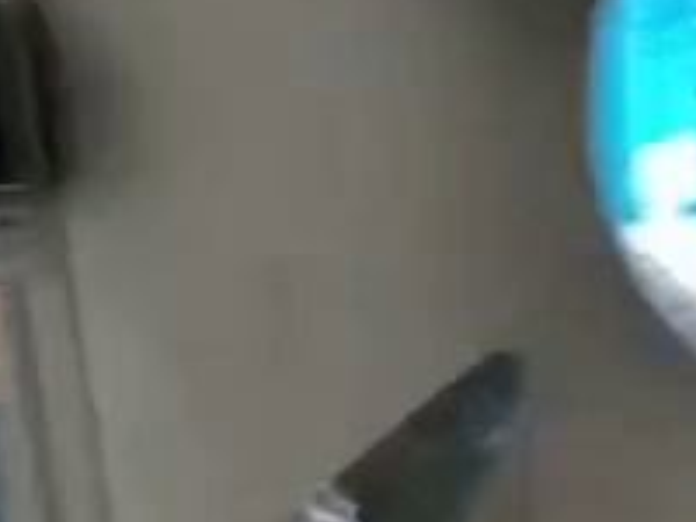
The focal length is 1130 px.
- What depth would a depth sensor at the camera report for the spot at pixel <179, 50>?
A) 10.7 in
B) 15.4 in
C) 7.4 in
D) 22.3 in
- A
- Does the spot at pixel <582, 137> lie beyond 4 in of the camera?
A) Yes
B) No
- A
- Tell me if the spot at pixel <161, 43> is nearer to the camera than 20 in.
A) Yes
B) No
- A
- Give me the depth of the spot at pixel <5, 325>.
A) 32.3 in
B) 54.7 in
C) 19.0 in
D) 11.2 in
- D
- i need the depth for the spot at pixel <662, 8>
A) 3.1 in
B) 2.1 in
C) 1.4 in
D) 4.7 in
- D
- Length of the straight line joining the spot at pixel <262, 294> and the spot at pixel <161, 43>?
A) 1.1 in
B) 3.8 in
C) 2.5 in
D) 1.6 in
- C
- Find the distance between the spot at pixel <262, 294> and the camera.
A) 10.6 in
B) 17.8 in
C) 6.3 in
- A
- Please compute the straight-line distance between the spot at pixel <582, 137> and the spot at pixel <662, 8>.
A) 17.8 in
B) 5.0 in
C) 9.5 in
D) 33.7 in
- B
